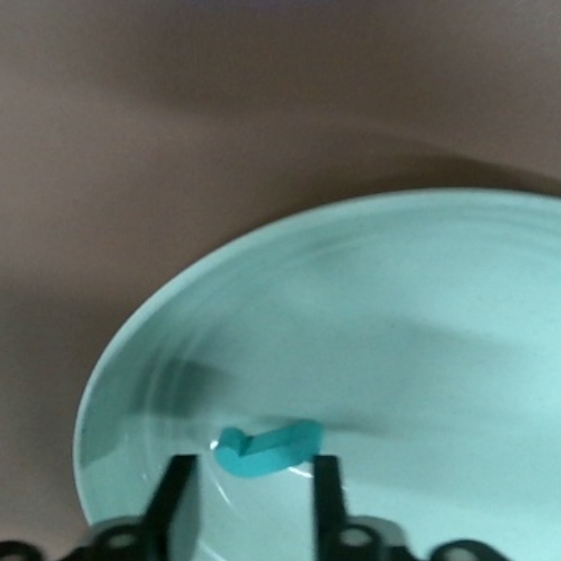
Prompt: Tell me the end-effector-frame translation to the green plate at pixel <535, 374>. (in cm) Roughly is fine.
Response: 8 cm right, 3 cm up and 0 cm forward

